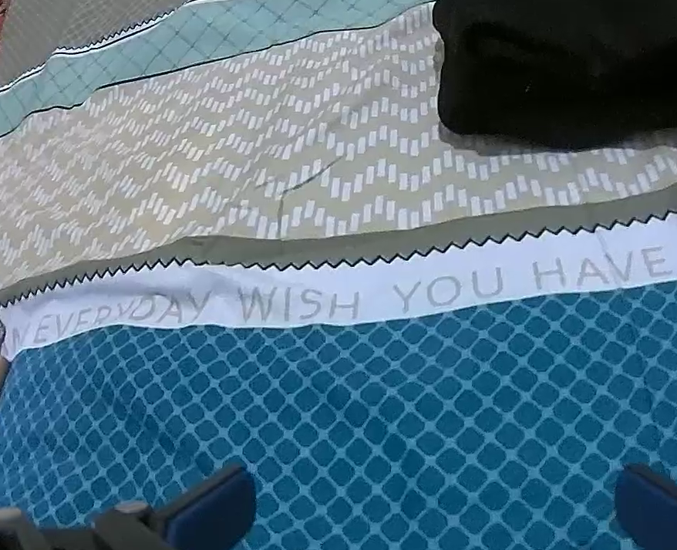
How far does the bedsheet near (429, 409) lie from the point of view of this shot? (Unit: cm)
22.7 centimeters

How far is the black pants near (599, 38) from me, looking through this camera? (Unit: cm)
26.4 centimeters

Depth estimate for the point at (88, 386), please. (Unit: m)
0.283 meters

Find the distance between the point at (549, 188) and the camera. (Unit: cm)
29.1 centimeters

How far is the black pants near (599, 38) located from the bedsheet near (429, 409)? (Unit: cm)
21.0 centimeters

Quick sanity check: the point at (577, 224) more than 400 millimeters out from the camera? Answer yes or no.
No

